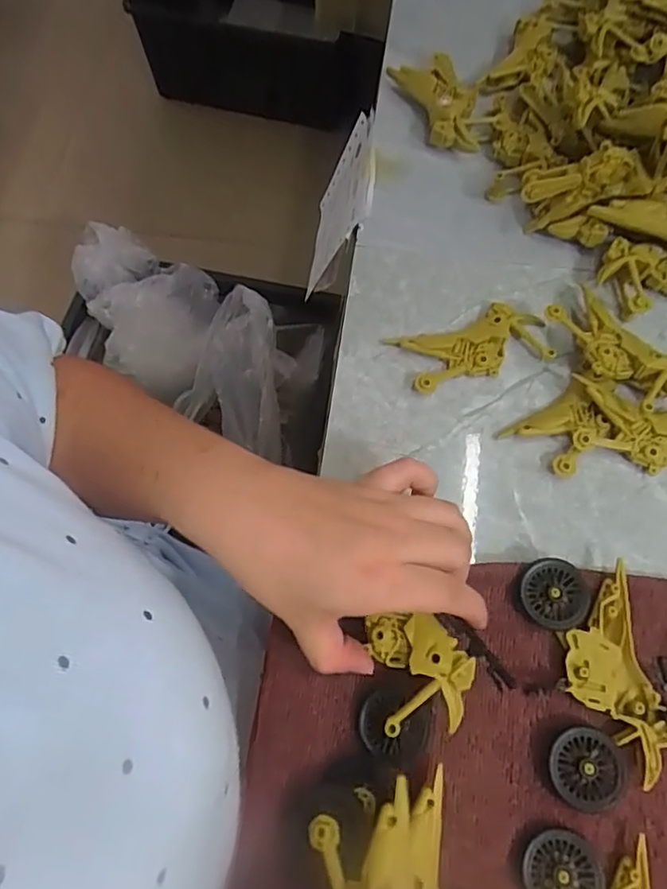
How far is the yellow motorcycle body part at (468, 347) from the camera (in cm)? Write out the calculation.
Endpoints: (412, 388), (552, 348)
Real size ≈ 9.5 cm
Size in pixels = √((552 − 412)² + (388 − 348)²) = 146 px
Focal length ≈ 600 px
Distance from the camera = focal length × real size / size in pixels = 600 × 9.5 / 146 = 39.0 cm
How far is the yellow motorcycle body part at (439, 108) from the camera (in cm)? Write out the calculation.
Endpoints: (387, 68), (478, 149)
Real size ≈ 9.6 cm
Size in pixels = √((478 − 387)² + (149 − 68)²) = 122 px
Distance from the camera = focal length × real size / size in pixels = 600 × 9.6 / 122 = 47.2 cm
